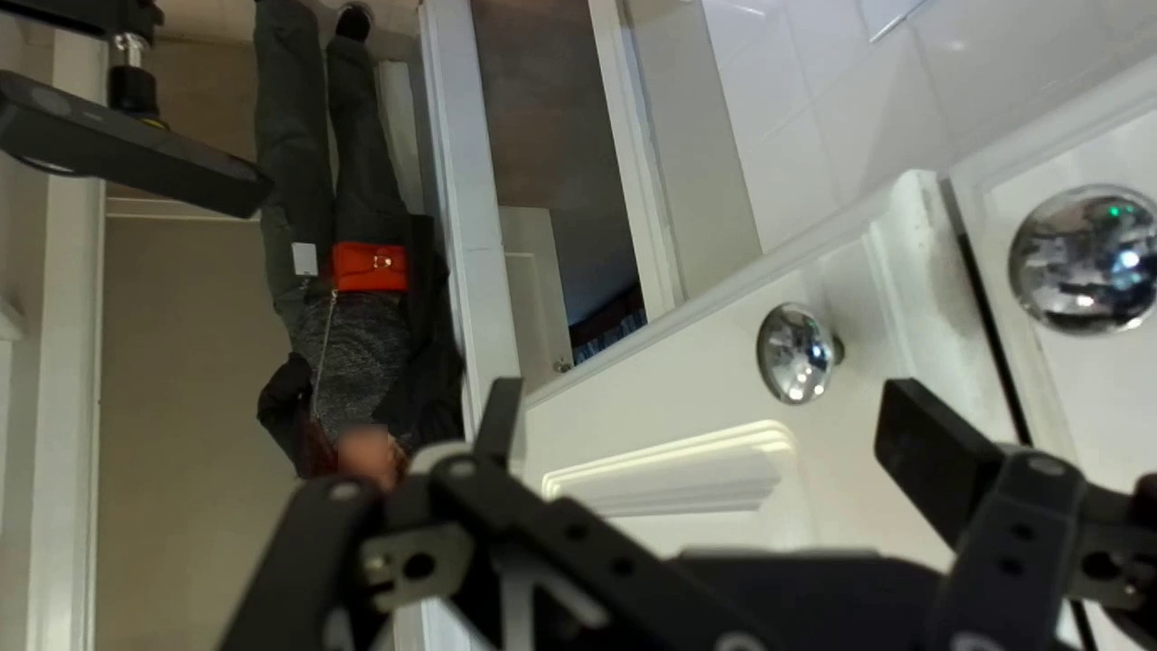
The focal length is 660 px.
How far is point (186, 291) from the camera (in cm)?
282.4
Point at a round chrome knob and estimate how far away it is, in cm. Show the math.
Pixel: (794, 353)
Edge pixels: (762, 322), (826, 387)
Size in the image = √((826 - 762)² + (387 - 322)²) = 91 px
Real size ≈ 2.9 cm
Depth = focal length × real size / size in the image = 660 × 2.9 / 91 = 21.0 cm
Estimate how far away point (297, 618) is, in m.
0.082
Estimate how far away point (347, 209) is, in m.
1.793
